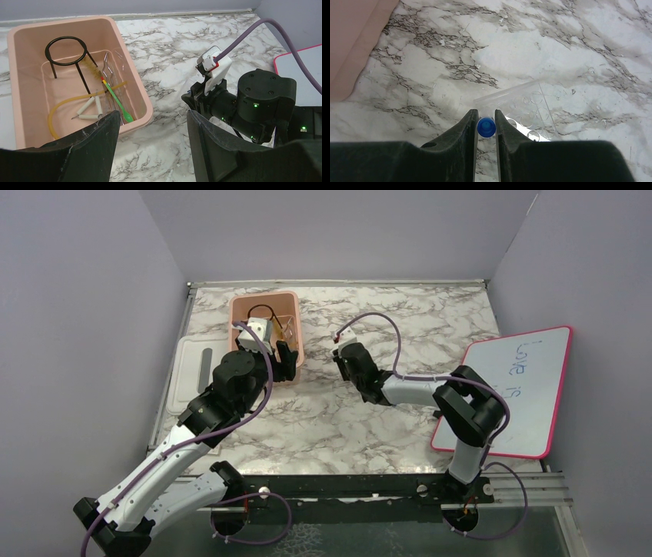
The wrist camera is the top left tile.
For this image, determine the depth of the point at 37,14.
Approximately 54.4 cm.
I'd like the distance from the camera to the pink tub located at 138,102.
That's 34.9 cm.
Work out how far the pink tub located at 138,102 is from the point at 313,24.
About 74.6 cm.
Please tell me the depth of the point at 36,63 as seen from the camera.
I'd estimate 39.2 cm.
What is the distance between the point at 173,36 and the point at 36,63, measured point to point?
Somewhere around 43.3 cm.
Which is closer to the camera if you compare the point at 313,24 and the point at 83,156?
The point at 83,156 sits closer.
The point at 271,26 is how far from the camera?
Estimated at 76.9 cm.
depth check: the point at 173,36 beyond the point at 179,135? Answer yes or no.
Yes.
